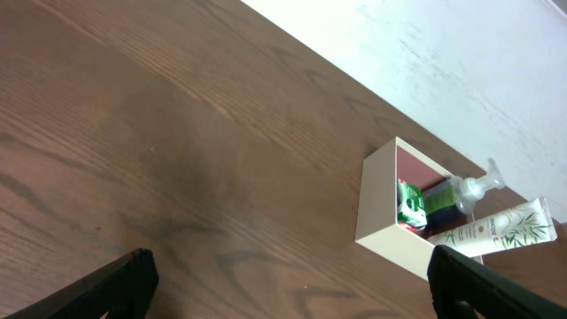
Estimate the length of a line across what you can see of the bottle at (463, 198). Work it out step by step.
Actual size ~ 7.2 cm
Opposite edges: (453, 175), (470, 212)
Size in the image = sqrt((470 - 453)**2 + (212 - 175)**2) = 41 px
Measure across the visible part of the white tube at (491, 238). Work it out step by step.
Actual size ~ 5.2 cm
Opposite edges: (485, 217), (496, 251)
Size in the image = sqrt((496 - 485)**2 + (251 - 217)**2) = 36 px
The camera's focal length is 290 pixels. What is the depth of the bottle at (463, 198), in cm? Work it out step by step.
Depth = focal length * actual size / size in the image = 290 * 7.2 / 41 = 50.9 cm
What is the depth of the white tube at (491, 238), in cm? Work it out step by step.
Depth = focal length * actual size / size in the image = 290 * 5.2 / 36 = 41.9 cm
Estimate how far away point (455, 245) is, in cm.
47.3
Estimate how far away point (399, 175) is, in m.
0.60
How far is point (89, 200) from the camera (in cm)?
31.9
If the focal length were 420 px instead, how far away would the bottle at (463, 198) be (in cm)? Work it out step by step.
Depth = focal length * actual size / size in the image = 420 * 7.2 / 41 = 73.8 cm
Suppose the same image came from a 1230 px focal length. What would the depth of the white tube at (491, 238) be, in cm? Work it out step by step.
Depth = focal length * actual size / size in the image = 1230 * 5.2 / 36 = 177.7 cm
